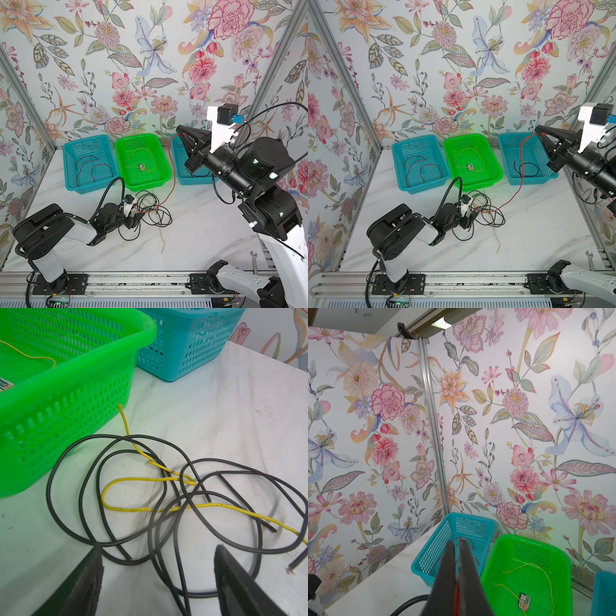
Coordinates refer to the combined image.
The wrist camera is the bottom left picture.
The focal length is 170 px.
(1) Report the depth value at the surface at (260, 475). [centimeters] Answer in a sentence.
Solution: In this image, the depth of the surface at (260, 475) is roughly 19.7 centimeters.
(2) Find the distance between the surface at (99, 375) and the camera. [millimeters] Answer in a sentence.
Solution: The depth of the surface at (99, 375) is 152 millimeters.
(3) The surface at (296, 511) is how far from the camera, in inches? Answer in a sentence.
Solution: The surface at (296, 511) is at a depth of 6.8 inches.
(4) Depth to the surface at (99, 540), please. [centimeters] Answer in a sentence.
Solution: The surface at (99, 540) sits 14.2 centimeters from the camera.
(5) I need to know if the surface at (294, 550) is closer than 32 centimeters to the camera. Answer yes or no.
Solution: Yes
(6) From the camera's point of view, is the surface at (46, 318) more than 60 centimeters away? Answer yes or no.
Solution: No
